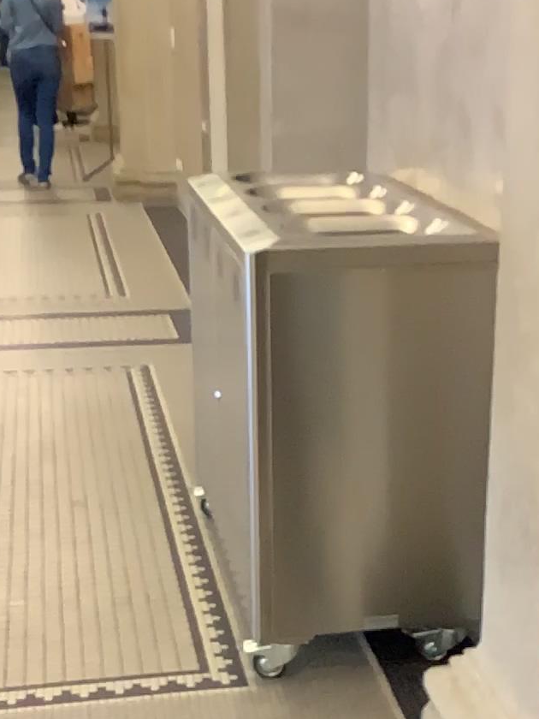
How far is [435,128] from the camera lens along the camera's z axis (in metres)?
3.37

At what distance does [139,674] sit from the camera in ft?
10.3

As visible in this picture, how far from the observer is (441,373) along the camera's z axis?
2.90m

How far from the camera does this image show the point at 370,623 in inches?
121

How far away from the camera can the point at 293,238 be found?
9.41 feet

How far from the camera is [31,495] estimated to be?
14.0 feet

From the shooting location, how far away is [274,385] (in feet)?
9.37

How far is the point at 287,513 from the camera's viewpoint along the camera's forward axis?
2942 millimetres

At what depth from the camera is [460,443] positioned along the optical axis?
9.63ft
